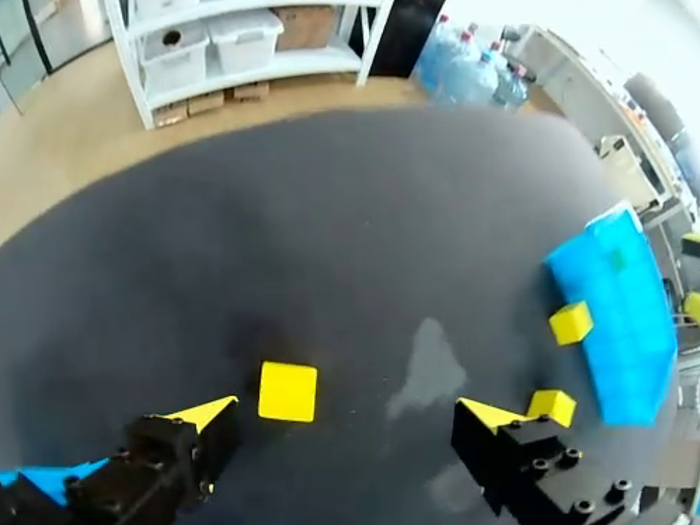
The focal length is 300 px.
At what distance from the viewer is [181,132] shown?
42.10 inches

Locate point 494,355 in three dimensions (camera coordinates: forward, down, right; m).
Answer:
(0.210, 0.073, 0.118)

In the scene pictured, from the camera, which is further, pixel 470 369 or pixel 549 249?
pixel 549 249

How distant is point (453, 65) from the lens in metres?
1.171

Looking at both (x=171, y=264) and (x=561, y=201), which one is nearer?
(x=171, y=264)

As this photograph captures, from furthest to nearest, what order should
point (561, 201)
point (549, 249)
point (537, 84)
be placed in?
point (537, 84) > point (561, 201) > point (549, 249)

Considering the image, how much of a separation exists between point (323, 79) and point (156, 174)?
1.462 m

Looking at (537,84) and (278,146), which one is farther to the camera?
(537,84)

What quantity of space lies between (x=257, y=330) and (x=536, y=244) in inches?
11.08

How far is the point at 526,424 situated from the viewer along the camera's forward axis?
0.067 meters

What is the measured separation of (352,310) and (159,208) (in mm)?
171

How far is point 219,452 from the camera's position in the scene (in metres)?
0.077

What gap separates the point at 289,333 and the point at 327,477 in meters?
0.100

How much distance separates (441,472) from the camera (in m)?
0.166

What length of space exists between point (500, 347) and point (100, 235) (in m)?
0.343

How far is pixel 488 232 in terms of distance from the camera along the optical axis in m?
0.257

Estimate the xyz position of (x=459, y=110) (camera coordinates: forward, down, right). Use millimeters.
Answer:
(331, -202, 141)

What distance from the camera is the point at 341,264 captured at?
21.1 cm

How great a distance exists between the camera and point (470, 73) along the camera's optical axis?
3.723 feet

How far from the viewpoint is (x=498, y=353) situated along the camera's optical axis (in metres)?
0.212

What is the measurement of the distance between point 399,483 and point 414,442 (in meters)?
0.032

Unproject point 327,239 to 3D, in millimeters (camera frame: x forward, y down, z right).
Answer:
(216, -17, -16)

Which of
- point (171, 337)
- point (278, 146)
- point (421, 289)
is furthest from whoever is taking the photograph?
point (278, 146)
